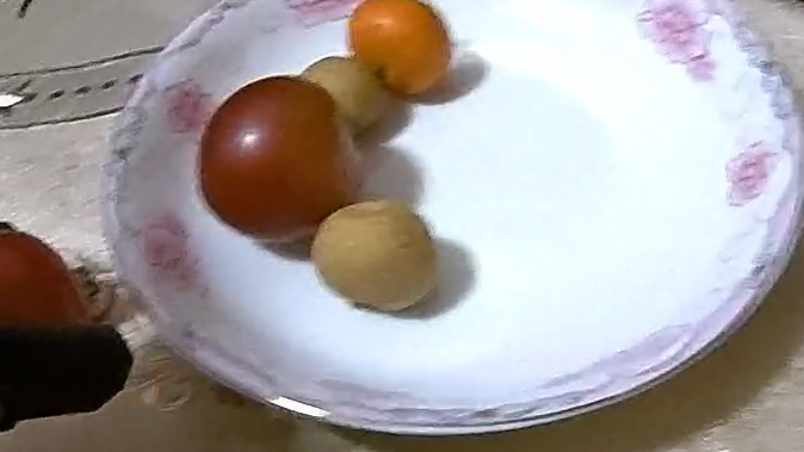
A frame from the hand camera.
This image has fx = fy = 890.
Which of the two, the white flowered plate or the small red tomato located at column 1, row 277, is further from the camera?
the white flowered plate

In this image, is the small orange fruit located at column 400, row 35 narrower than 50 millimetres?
yes

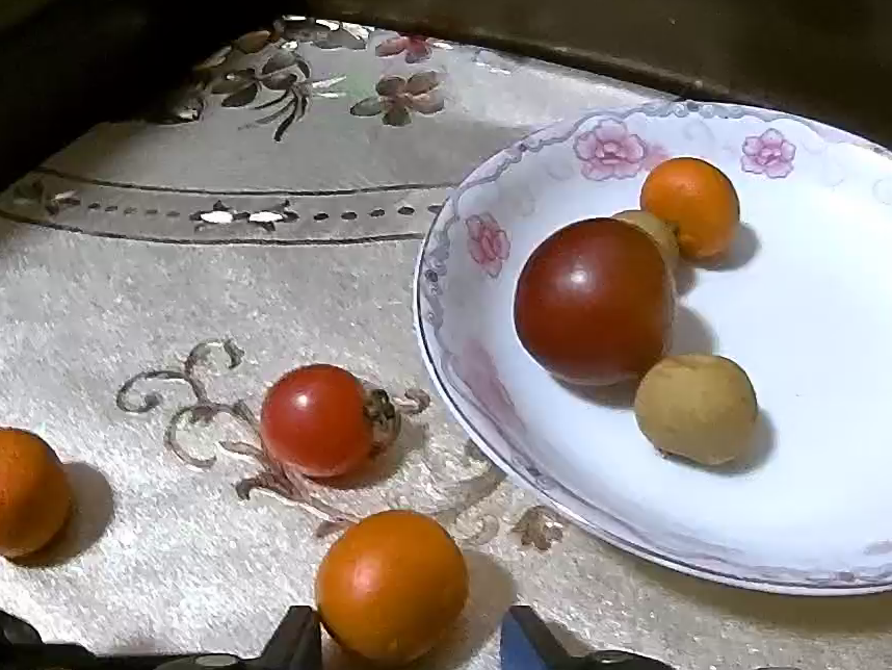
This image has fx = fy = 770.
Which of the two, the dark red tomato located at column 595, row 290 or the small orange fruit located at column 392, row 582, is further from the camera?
the dark red tomato

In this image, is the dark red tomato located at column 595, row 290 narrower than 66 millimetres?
yes

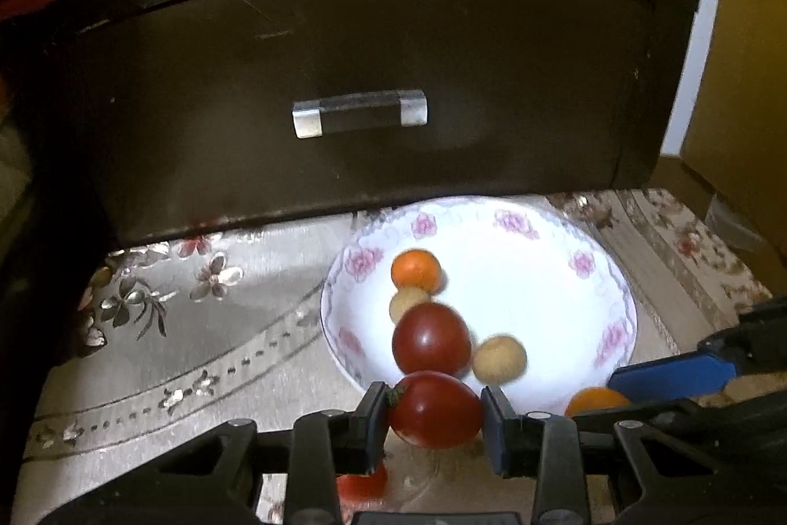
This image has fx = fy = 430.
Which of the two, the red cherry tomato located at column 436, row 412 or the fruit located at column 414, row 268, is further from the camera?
the fruit

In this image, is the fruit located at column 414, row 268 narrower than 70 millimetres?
yes

